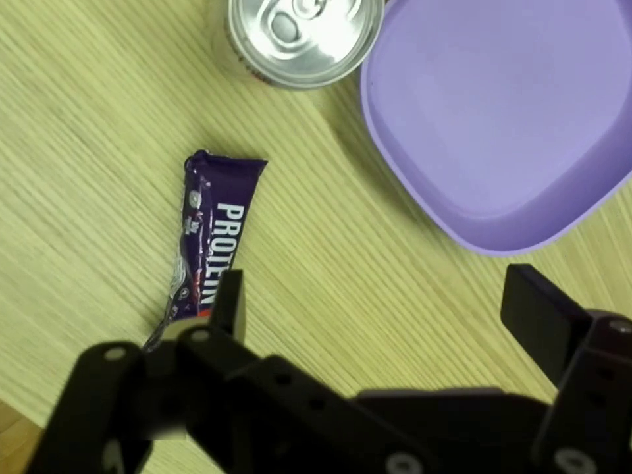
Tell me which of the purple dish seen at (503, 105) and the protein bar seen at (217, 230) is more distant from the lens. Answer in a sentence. Seen from the camera, of the purple dish seen at (503, 105) and the protein bar seen at (217, 230) the further one is the purple dish.
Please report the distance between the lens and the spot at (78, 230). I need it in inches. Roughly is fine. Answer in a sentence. The z-distance from the camera to the spot at (78, 230) is 10 inches.
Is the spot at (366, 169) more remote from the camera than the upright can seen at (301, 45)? yes
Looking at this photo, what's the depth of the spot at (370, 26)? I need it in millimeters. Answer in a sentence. The z-distance from the camera to the spot at (370, 26) is 163 millimeters.
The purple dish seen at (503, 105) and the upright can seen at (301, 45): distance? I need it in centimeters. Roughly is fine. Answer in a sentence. Measured in 3D, the distance from the purple dish seen at (503, 105) to the upright can seen at (301, 45) is 19 centimeters.
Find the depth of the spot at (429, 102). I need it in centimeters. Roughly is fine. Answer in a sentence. The spot at (429, 102) has a depth from the camera of 29 centimeters.
